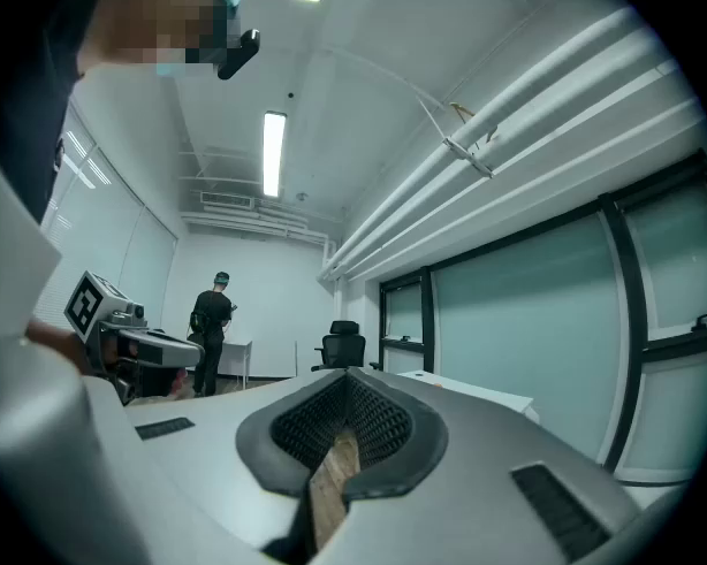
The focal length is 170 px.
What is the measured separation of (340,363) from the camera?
1.934 meters

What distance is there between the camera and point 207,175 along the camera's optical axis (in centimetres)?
215.5

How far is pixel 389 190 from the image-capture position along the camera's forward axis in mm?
2145

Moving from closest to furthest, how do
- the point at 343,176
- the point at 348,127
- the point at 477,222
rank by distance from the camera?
the point at 477,222
the point at 348,127
the point at 343,176

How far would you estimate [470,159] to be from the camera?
2.377ft

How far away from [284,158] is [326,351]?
2686 millimetres

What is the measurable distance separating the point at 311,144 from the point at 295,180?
75.0cm

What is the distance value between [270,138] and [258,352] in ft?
10.514

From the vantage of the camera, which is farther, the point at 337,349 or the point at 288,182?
the point at 288,182

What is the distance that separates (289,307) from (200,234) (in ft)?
7.753

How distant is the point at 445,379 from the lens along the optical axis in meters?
1.094

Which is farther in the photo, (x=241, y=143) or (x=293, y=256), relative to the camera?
(x=293, y=256)

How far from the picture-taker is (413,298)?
216.2 centimetres

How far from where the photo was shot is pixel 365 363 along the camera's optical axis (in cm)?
242.5

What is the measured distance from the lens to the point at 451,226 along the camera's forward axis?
1325 mm

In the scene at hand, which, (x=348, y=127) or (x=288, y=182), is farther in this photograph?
(x=288, y=182)

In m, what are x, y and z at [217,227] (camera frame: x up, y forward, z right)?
(1.119, 2.894, -2.755)

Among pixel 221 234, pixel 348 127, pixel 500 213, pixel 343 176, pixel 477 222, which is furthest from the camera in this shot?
pixel 221 234

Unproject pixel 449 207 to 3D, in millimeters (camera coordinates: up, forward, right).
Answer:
(598, 1230, 770)

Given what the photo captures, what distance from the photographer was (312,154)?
6.783 ft

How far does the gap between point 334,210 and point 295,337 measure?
2.611 meters

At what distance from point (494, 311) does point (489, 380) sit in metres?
0.585

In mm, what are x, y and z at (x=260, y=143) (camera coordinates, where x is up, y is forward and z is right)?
(1900, 1820, -1257)
